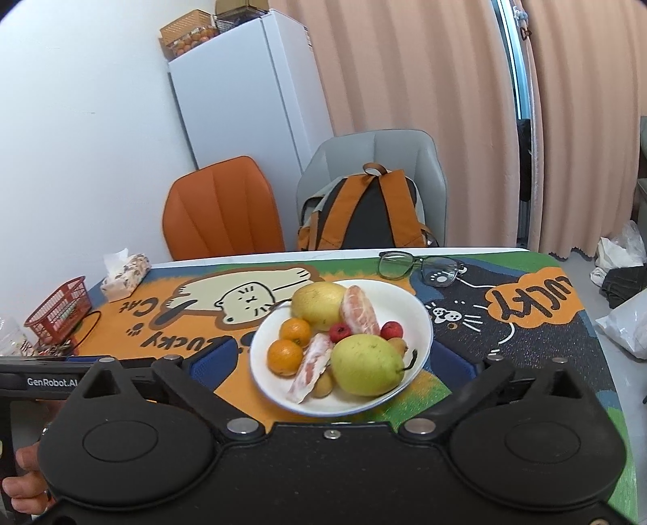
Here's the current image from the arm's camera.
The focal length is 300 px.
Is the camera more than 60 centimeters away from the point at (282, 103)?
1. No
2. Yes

2.

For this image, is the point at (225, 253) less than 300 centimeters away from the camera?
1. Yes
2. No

1.

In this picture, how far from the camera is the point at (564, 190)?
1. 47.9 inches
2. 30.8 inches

1.

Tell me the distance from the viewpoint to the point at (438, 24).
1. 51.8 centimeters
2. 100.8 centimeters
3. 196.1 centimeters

2.

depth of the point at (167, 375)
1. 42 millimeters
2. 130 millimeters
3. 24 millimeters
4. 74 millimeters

4.

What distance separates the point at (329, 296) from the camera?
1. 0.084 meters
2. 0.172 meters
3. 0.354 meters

3.

